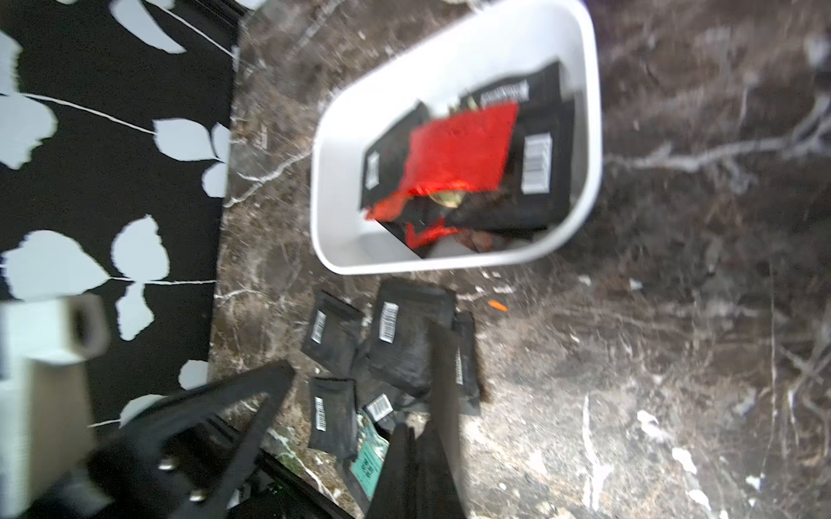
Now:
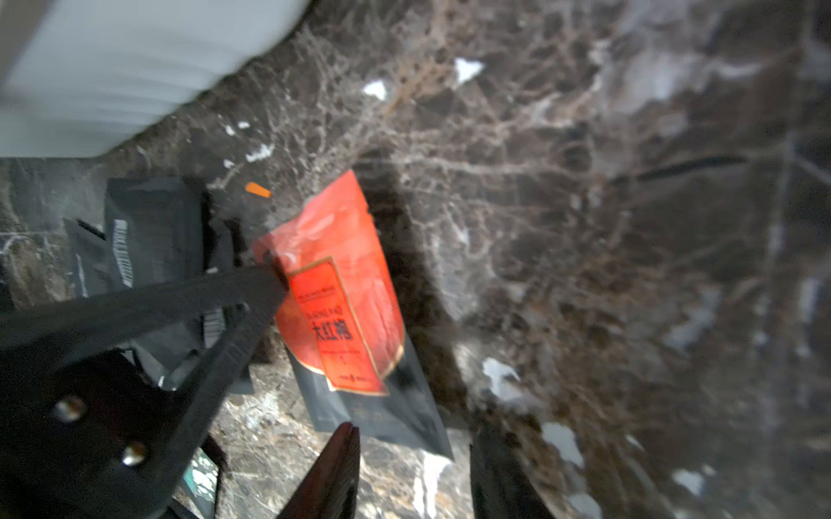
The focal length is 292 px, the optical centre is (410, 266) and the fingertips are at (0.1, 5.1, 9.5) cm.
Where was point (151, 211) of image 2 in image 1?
[420, 303]
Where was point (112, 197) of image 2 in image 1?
[386, 290]
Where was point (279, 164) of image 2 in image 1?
[517, 297]
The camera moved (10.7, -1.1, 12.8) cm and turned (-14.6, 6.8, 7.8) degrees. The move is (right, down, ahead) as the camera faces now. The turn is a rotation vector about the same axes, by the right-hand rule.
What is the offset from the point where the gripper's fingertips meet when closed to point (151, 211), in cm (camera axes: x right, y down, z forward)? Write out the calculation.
Same point in image 1: (420, 303)
Lens distortion: small
Corrected for the turn = (420, 303) rotated by (14.6, -6.8, -7.8) degrees = (385, 229)
Disparity in x = 385 − 151 = 234 px
Pixels from centre = 385 − 410 = -25 px
Depth = (focal length × move right − pixels from centre × move ahead) ÷ disparity = (292 × 10.7 − (-25) × 12.8) ÷ 234 = (3124.4 − (-320)) ÷ 234 = 3444.4 ÷ 234 = 14.7 cm
Right of the camera ≈ -13.1 cm
Down from the camera ≈ -2.6 cm
From the fingertips = (right, down, depth) − fingertips = (-13.1, -2.6, 14.7) − (0.1, 5.1, 9.5) = (-13.2, -7.7, 5.2) cm
Between the fingers? no
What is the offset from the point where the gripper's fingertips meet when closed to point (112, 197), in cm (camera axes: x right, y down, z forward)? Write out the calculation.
Same point in image 1: (386, 290)
Lens distortion: small
Corrected for the turn = (386, 290) rotated by (14.6, -6.8, -7.8) degrees = (349, 221)
Disparity in x = 349 − 112 = 237 px
Pixels from centre = 349 − 410 = -61 px
Depth = (focal length × move right − pixels from centre × move ahead) ÷ disparity = (292 × 10.7 − (-61) × 12.8) ÷ 237 = (3124.4 − (-780.8)) ÷ 237 = 3905.2 ÷ 237 = 16.5 cm
Right of the camera ≈ -17.0 cm
Down from the camera ≈ -3.6 cm
From the fingertips = (right, down, depth) − fingertips = (-17.0, -3.6, 16.5) − (0.1, 5.1, 9.5) = (-17.1, -8.7, 7.0) cm
Between the fingers? no
